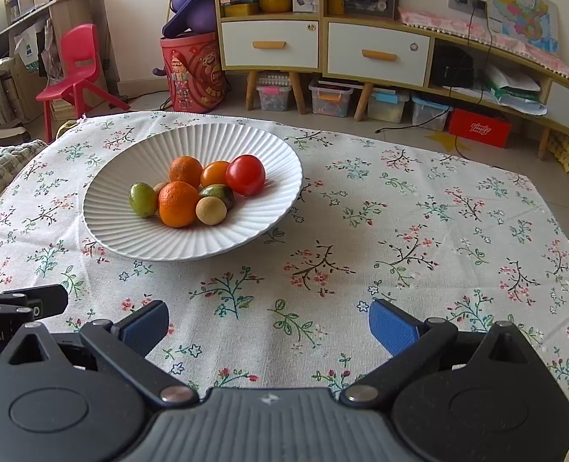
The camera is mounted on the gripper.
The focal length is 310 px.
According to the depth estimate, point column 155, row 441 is 4.0 centimetres from the camera.
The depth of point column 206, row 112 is 126.0 centimetres.
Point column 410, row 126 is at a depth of 115.6 centimetres.
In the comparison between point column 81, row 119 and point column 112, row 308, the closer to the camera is point column 112, row 308.
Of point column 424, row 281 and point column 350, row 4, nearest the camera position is point column 424, row 281.
